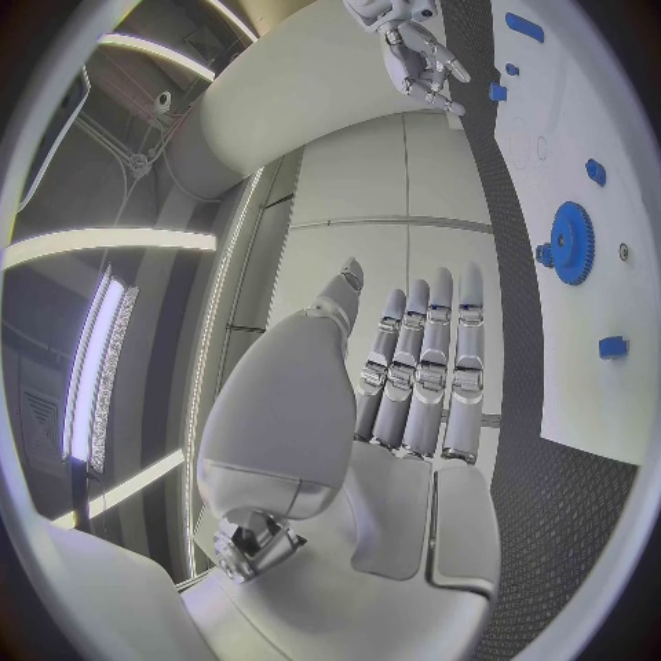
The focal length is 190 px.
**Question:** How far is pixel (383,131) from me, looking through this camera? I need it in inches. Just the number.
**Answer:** 37.5

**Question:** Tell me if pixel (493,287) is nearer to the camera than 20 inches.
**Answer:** no

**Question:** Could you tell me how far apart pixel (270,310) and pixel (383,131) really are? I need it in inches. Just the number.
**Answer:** 48.1

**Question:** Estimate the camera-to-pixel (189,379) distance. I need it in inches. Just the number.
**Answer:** 43.3

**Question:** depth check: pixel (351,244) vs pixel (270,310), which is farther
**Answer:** pixel (270,310)

